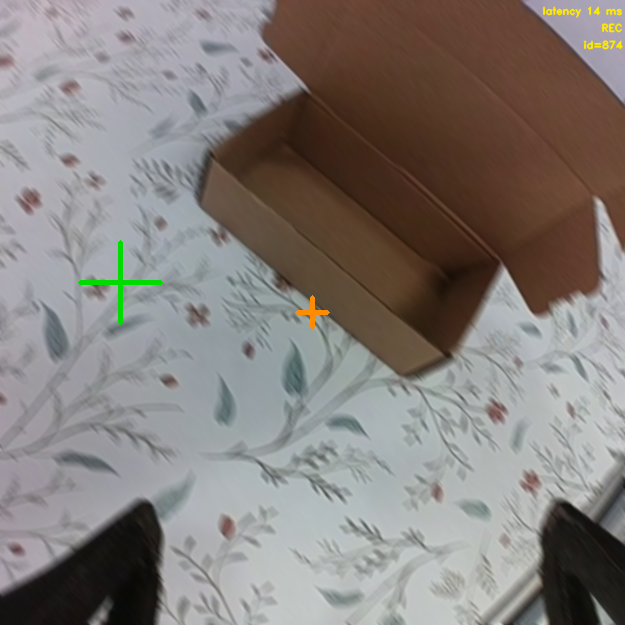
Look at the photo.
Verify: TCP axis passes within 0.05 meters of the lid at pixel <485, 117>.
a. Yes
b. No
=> b
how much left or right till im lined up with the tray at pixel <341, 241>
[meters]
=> left: 0.007 meters
